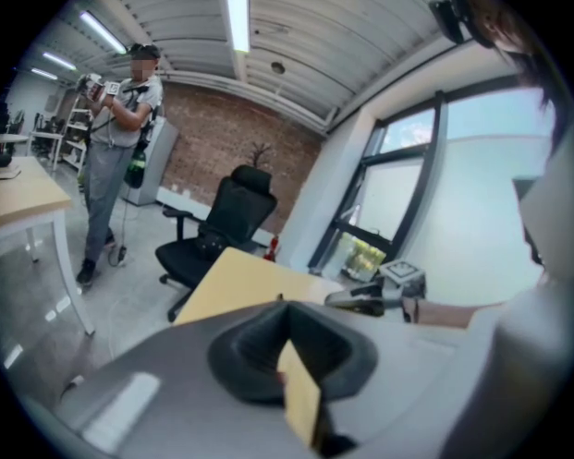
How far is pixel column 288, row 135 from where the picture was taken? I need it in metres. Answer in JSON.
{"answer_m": 2.378}
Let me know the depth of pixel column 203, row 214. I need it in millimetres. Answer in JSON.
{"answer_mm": 2455}
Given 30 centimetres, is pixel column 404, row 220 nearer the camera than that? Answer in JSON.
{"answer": false}
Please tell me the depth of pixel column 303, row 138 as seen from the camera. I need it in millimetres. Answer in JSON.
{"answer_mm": 2434}
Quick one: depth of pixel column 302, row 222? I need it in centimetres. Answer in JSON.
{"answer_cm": 185.1}
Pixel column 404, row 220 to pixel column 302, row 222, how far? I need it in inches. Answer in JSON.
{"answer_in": 48.1}
